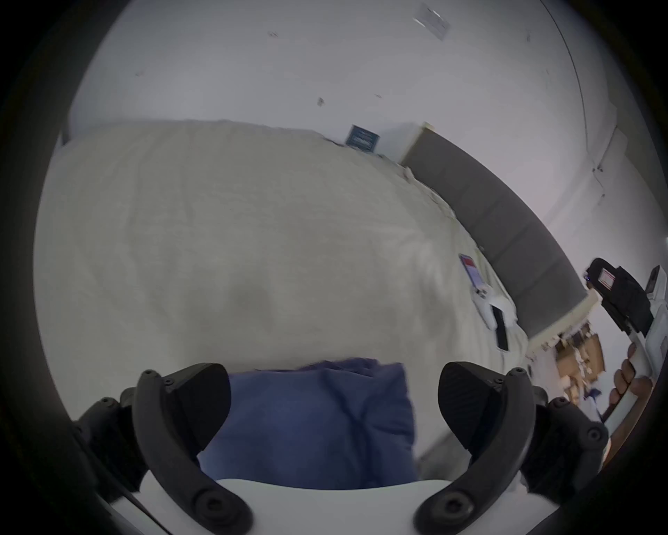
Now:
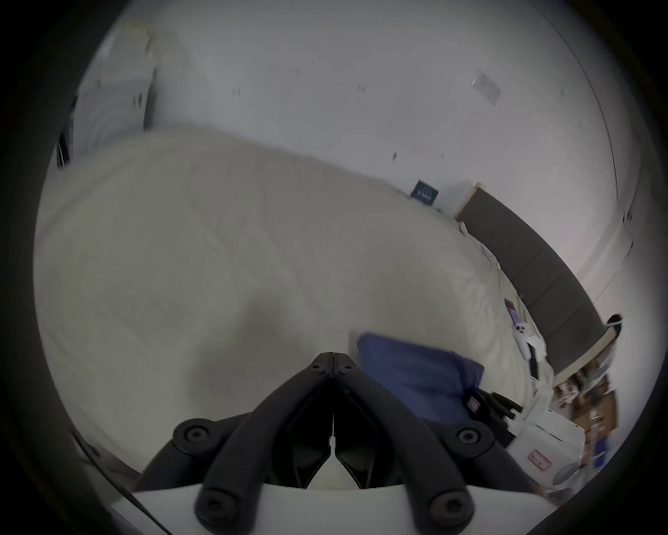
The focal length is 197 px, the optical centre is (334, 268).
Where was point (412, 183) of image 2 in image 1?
[345, 129]
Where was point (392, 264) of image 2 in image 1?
[282, 243]
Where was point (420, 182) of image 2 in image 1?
[355, 127]
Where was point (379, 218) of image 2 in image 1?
[282, 181]
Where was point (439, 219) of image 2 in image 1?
[379, 168]
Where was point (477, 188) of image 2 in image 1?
[424, 128]
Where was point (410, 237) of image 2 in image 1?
[323, 197]
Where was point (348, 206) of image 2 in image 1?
[240, 176]
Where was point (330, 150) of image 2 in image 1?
[246, 111]
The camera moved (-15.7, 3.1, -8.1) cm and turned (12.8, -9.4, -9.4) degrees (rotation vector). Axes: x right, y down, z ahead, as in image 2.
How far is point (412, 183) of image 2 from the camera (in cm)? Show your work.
In image 1: (345, 129)
Lens distortion: too large to triangulate
Depth by eye ≈ 110.5 cm
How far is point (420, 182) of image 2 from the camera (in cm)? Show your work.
In image 1: (355, 127)
Lens distortion: too large to triangulate
Depth by eye ≈ 110.1 cm
